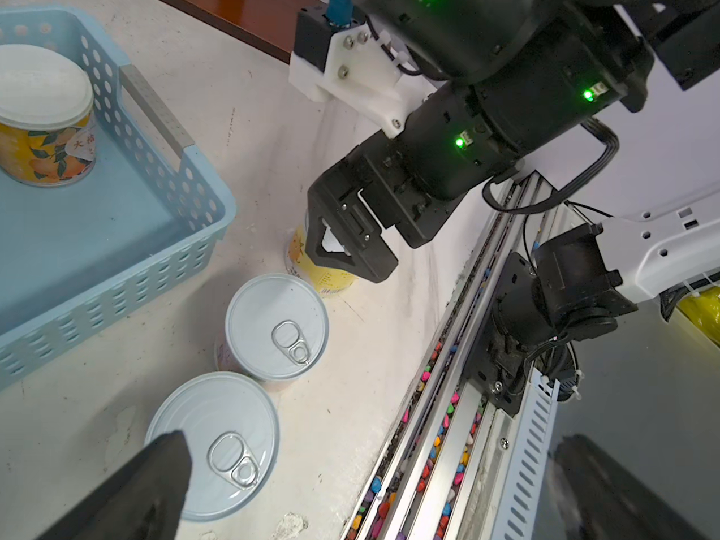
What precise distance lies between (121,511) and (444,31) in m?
0.157

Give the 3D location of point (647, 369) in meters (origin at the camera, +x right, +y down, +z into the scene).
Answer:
(0.416, 0.133, 0.542)

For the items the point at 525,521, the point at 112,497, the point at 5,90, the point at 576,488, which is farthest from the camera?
the point at 525,521

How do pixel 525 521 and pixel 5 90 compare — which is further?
pixel 525 521

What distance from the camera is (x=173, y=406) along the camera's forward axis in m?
0.236

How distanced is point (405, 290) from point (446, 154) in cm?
23.6

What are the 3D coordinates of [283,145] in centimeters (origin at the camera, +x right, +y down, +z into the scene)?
(-8.7, -13.4, 43.2)

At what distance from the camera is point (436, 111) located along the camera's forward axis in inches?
7.78

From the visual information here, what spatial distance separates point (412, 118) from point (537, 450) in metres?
0.356

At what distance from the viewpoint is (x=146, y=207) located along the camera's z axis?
0.336m

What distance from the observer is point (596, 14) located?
14.1 cm

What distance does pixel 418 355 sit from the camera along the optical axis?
1.295ft

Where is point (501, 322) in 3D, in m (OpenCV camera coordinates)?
(0.164, 0.055, 0.436)

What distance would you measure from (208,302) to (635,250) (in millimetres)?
357

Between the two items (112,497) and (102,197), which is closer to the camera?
(112,497)

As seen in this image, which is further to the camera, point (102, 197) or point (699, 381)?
point (699, 381)

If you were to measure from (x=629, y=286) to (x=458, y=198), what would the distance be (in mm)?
183

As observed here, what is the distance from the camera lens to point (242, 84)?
0.444 meters

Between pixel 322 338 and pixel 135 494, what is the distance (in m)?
0.218

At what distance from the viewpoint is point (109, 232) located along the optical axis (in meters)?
0.316

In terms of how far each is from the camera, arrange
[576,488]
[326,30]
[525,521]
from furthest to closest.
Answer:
[525,521], [326,30], [576,488]

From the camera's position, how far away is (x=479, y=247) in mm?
506

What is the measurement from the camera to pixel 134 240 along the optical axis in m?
0.322
